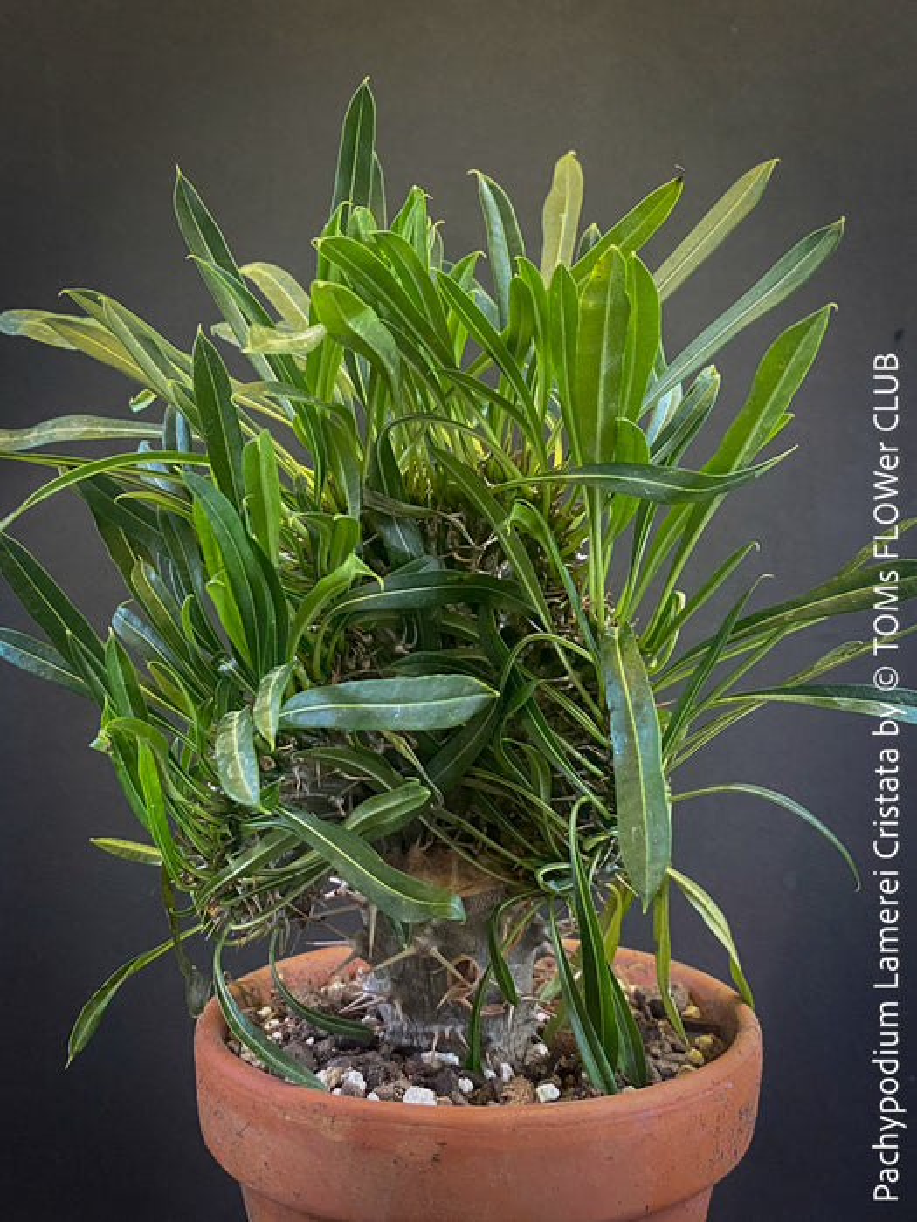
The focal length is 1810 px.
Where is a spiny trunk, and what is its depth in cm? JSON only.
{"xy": [453, 973], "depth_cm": 61.6}
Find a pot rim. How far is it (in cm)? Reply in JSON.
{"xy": [493, 1114], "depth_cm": 54.2}
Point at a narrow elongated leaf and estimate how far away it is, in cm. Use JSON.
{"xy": [650, 479], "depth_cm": 53.7}
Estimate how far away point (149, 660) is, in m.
0.635
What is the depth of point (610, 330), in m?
0.535
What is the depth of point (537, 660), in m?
0.604
